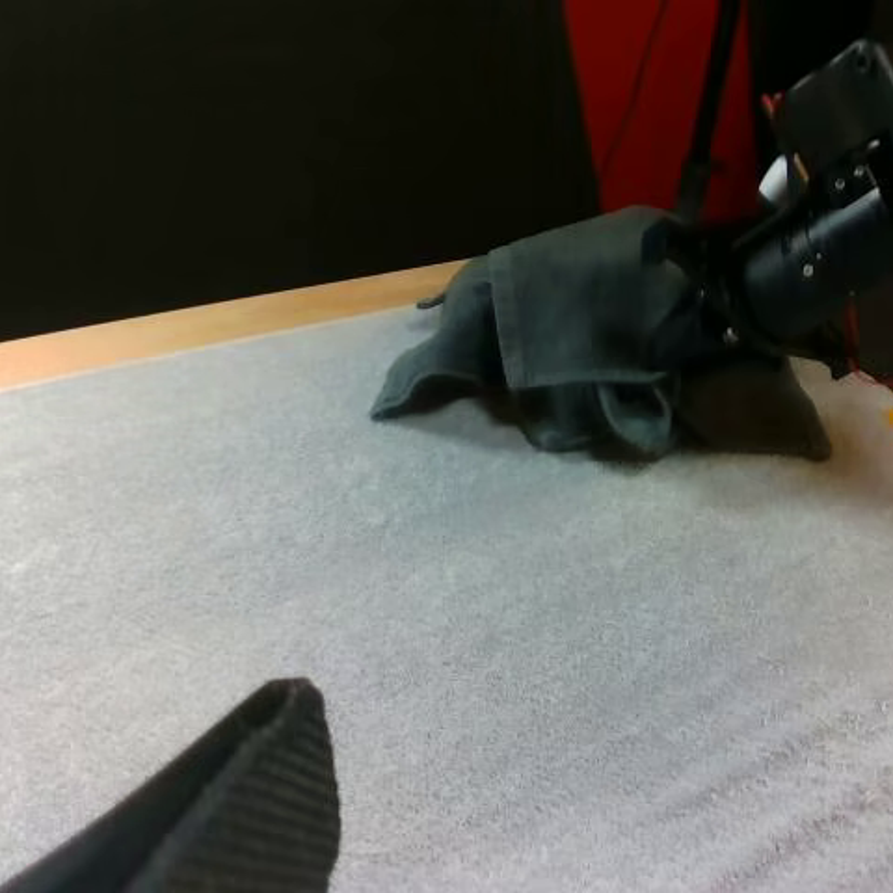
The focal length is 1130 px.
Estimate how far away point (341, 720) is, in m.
0.53
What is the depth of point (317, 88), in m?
1.08
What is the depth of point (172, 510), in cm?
62.8
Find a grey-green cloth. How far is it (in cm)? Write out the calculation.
Position in the image: (568, 324)
Edges: (600, 448), (603, 216)
Span in the image = sqrt((603 - 600)^2 + (448 - 216)^2) = 232 px
Actual span ≈ 15.1 cm
Depth = focal length * actual span / span in the image = 1130 * 15.1 / 232 = 73.5 cm
